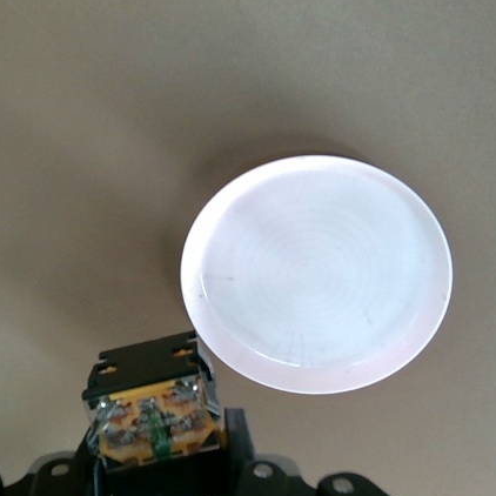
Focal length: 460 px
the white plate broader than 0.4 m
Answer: No
